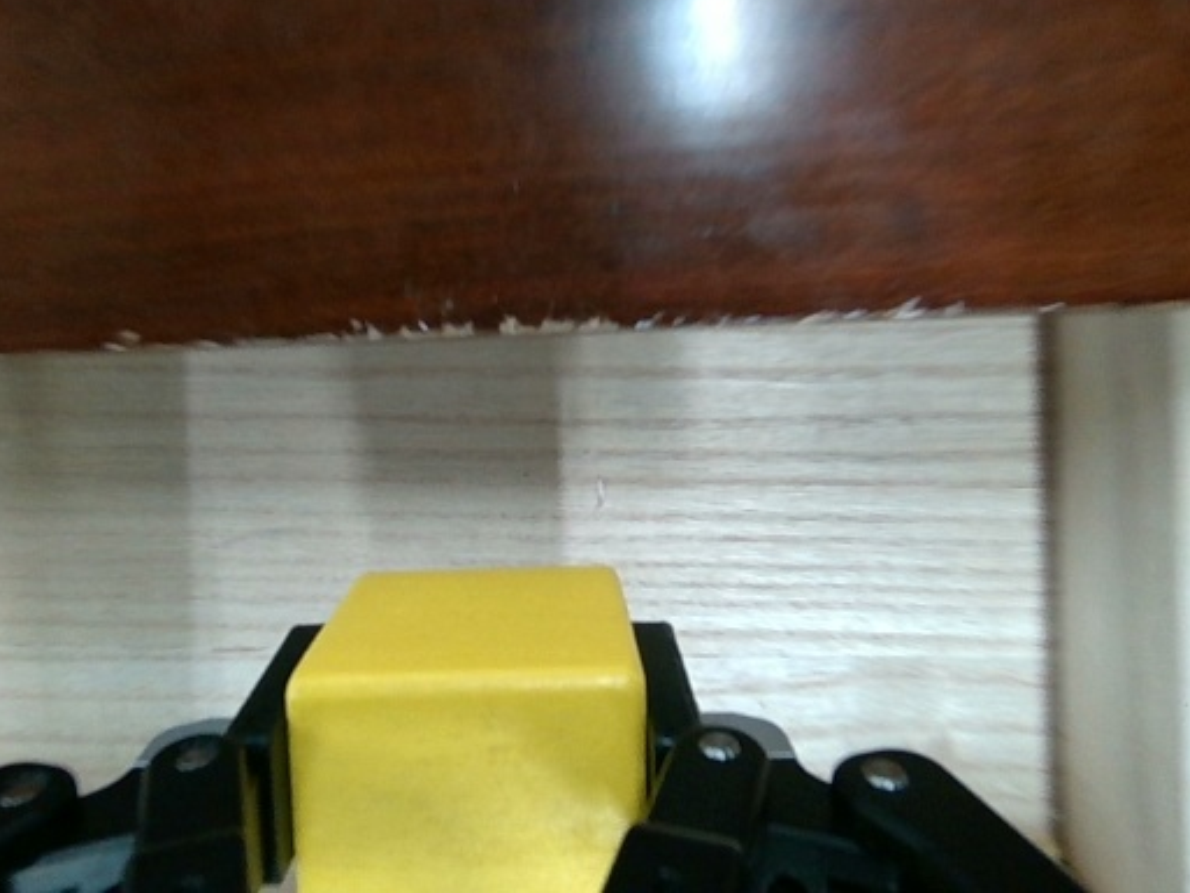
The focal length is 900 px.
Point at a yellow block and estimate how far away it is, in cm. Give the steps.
Location: (470, 729)
Edge pixels: (289, 730), (644, 730)
Apparent size = 644 - 289 = 355 px
True size ≈ 4.9 cm
Depth = focal length · true size / apparent size = 900 · 4.9 / 355 = 12.4 cm
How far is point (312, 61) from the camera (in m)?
0.16
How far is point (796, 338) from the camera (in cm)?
23.9
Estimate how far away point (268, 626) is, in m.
0.25
